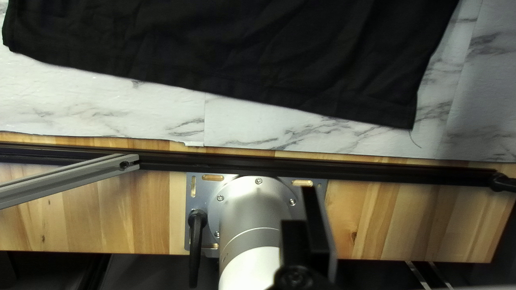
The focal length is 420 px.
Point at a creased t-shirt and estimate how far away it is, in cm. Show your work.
Location: (315, 44)
Edge pixels: (18, 52), (432, 52)
Size in pixels = 432 - 18 = 414 px
Physical size ~ 46.2 cm
Distance from the camera = focal length * physical size / size in pixels = 420 * 46.2 / 414 = 46.9 cm
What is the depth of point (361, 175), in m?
0.553
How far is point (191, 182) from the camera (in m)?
0.548
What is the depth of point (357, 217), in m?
0.600
